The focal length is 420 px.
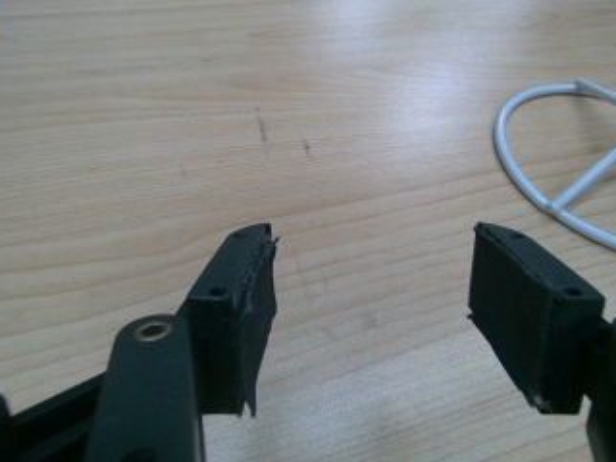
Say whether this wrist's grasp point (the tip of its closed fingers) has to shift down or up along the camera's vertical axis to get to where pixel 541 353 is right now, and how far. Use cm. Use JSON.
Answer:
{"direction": "down", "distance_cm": 2.0}

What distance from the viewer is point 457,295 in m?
0.17

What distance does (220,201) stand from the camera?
19.8 cm

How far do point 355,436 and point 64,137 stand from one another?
20.0cm

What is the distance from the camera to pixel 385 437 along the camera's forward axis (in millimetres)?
138

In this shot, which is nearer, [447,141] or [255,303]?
[255,303]

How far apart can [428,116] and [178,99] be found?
5.71 inches

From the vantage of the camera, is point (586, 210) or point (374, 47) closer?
point (586, 210)

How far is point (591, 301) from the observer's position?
6.7cm

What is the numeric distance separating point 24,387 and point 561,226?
231 millimetres

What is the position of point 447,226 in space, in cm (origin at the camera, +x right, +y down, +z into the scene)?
(6.6, -0.2, 19.3)

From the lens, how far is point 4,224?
0.19 meters

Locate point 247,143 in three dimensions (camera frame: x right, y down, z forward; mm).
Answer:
(-32, -46, 222)

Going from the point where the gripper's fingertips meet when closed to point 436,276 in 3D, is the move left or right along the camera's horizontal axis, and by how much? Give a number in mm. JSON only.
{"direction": "right", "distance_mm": 39}

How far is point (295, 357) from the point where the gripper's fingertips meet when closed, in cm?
6.5

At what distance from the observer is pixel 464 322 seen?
0.16 meters

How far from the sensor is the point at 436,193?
0.20 meters

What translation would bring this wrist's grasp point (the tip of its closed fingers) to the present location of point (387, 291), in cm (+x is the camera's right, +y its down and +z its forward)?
(1.7, 2.3, 6.0)

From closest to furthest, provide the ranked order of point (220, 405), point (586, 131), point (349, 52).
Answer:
point (220, 405)
point (586, 131)
point (349, 52)

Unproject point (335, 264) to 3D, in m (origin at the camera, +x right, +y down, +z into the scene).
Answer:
(0.012, 0.014, 0.179)

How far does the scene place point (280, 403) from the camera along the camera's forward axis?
0.14 metres

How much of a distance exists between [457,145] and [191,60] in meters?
0.17

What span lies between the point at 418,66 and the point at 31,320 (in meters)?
0.26

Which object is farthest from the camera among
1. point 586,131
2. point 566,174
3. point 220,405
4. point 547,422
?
point 586,131

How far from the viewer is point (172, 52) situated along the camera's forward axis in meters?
0.27

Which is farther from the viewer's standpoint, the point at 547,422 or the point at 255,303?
the point at 547,422

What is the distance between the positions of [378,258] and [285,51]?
6.68 inches
